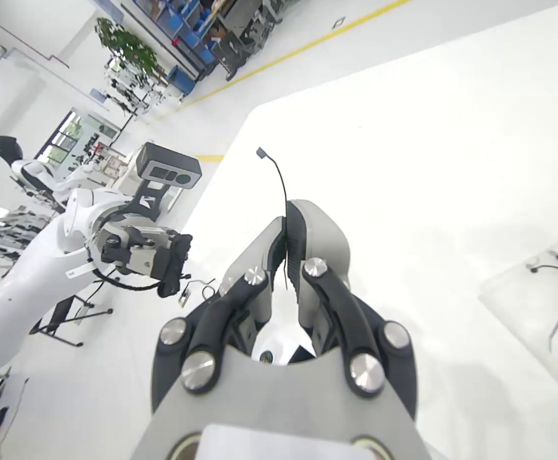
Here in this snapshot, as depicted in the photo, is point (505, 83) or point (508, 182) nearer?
point (508, 182)

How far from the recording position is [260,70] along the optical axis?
9.414ft

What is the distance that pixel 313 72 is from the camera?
1.968 meters

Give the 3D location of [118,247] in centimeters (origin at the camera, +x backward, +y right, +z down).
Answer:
(-23.6, -16.6, 1.7)

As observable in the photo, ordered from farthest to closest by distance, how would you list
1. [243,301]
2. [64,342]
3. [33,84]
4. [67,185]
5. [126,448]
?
[33,84] > [64,342] > [67,185] > [126,448] > [243,301]

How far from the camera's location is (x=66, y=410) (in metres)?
2.244

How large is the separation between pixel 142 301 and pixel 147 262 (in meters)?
2.423

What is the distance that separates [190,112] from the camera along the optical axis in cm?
418.0

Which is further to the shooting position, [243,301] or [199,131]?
[199,131]

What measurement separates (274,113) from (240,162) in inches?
7.63

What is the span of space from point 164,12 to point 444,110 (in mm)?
5499

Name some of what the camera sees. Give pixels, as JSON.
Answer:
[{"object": "clear sheet", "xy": [510, 287]}, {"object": "zip tie", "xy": [280, 178]}]

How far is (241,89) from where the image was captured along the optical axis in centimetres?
304.0

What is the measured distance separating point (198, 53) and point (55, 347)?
17.369 ft

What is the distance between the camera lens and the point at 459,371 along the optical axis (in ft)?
0.733

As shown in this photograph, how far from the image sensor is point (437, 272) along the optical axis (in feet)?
0.863

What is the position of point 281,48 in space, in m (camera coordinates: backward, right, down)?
(-2.731, 0.037, -2.387)

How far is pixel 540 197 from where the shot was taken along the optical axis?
229 millimetres
